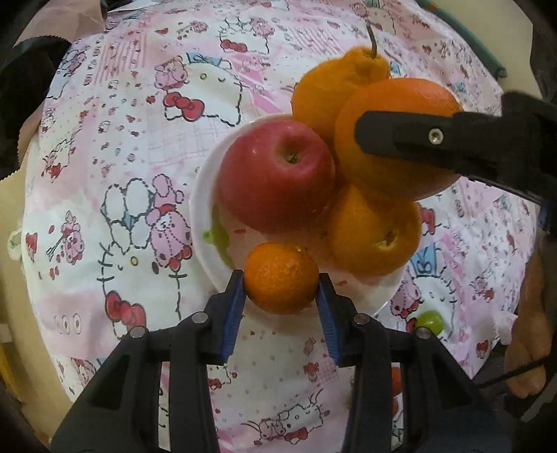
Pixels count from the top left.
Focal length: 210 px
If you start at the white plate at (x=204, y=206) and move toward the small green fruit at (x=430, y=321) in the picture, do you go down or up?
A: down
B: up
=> A
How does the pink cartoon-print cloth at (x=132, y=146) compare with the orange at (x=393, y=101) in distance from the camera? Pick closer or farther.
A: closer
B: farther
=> B
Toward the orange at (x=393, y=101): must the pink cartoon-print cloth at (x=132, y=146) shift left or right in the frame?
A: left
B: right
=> B
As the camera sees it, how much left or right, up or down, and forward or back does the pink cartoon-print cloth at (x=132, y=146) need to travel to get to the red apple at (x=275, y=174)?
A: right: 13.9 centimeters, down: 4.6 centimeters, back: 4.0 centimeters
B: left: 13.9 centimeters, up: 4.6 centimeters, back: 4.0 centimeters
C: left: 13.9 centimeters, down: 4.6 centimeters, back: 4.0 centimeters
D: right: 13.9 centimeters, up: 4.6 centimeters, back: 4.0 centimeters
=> A
